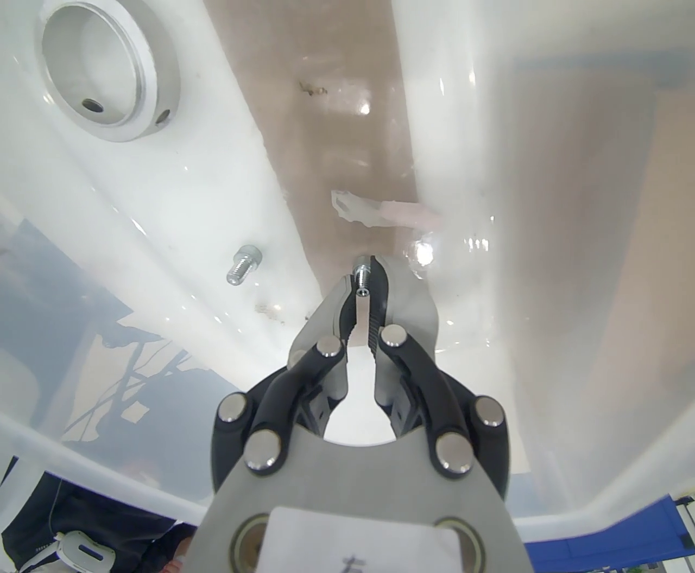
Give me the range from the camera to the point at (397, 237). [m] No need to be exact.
0.13 m
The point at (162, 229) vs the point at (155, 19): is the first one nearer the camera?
no
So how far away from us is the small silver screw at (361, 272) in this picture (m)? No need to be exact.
0.13 m
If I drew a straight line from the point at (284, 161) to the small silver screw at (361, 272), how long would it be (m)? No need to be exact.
0.06 m
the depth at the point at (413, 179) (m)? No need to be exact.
0.11 m
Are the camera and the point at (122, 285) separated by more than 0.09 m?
yes
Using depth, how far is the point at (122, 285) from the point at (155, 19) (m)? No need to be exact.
0.14 m
